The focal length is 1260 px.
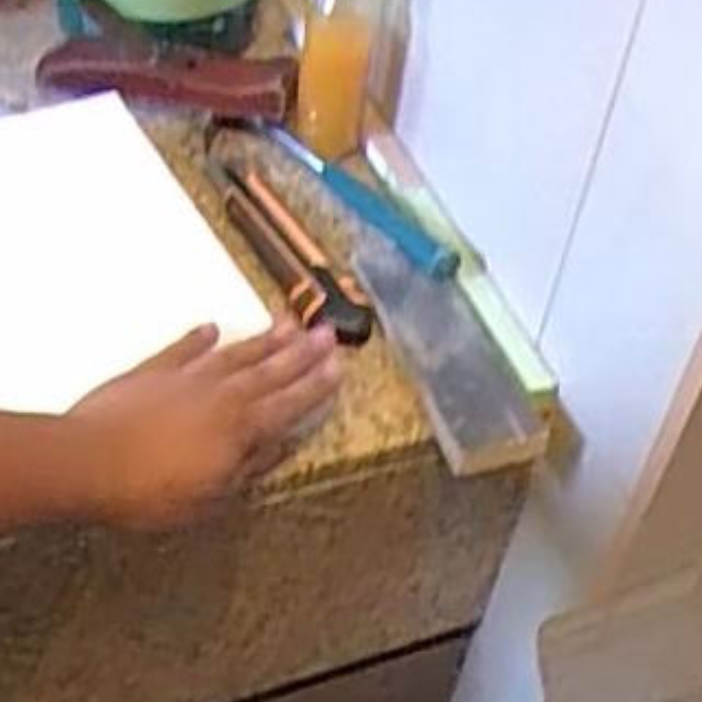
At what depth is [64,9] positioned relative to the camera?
982mm

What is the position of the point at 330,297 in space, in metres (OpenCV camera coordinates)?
(-0.014, -0.035, 0.825)

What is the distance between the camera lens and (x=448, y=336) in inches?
31.48

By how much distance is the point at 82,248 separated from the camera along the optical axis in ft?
3.137

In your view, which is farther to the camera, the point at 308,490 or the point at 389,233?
the point at 389,233

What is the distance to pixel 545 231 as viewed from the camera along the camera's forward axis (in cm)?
114.9

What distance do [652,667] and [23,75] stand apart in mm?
631

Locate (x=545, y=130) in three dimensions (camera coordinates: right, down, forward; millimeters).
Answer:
(170, -192, 1085)

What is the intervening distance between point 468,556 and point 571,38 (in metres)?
0.419

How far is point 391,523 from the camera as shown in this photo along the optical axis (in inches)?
32.50

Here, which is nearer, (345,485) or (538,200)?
(345,485)

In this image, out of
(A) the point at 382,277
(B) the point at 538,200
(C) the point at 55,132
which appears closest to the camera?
(A) the point at 382,277

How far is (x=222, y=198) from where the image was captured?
34.88 inches

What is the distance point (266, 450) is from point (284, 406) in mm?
27

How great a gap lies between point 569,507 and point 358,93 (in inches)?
13.35

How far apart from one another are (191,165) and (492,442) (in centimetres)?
32.6

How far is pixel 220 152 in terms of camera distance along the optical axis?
93.8 cm

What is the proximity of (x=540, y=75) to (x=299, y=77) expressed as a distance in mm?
243

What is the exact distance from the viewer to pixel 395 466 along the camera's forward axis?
0.778 metres

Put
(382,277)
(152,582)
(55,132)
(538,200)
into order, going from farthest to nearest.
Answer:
(538,200) > (55,132) > (382,277) > (152,582)

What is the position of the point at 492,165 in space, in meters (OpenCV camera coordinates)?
(0.130, -0.170, 1.145)

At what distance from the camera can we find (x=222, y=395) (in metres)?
0.685

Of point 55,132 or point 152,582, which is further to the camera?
point 55,132
